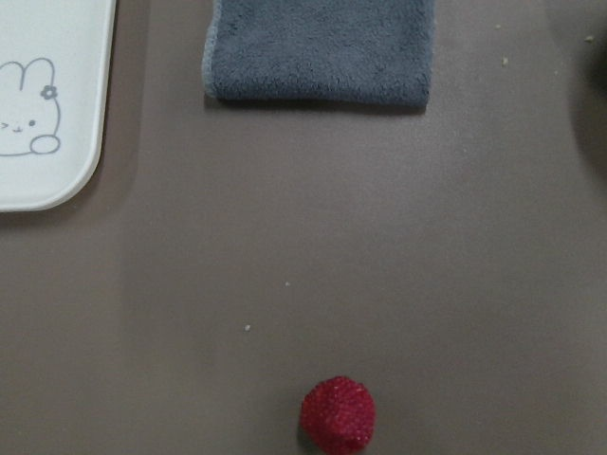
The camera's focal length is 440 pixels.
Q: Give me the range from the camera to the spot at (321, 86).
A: 23.2 cm
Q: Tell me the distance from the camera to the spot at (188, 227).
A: 23.5 cm
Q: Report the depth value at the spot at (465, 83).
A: 23.7 cm
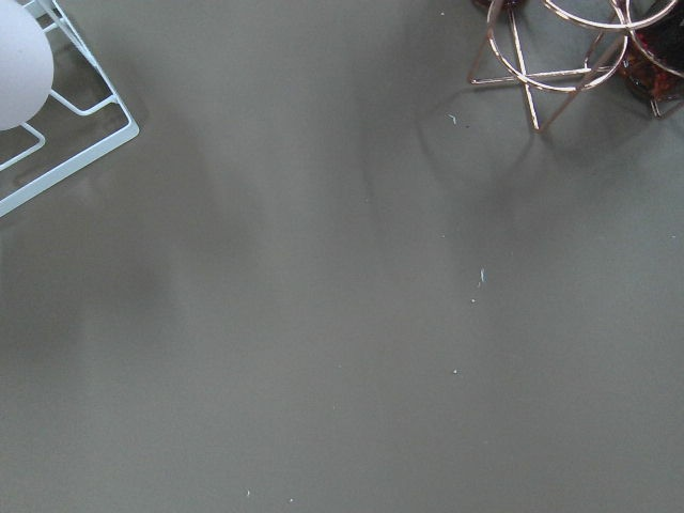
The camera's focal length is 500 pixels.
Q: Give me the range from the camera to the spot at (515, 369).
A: 32.3 cm
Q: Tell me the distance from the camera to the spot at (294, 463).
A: 31.3 cm
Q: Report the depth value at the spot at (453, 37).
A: 37.3 cm
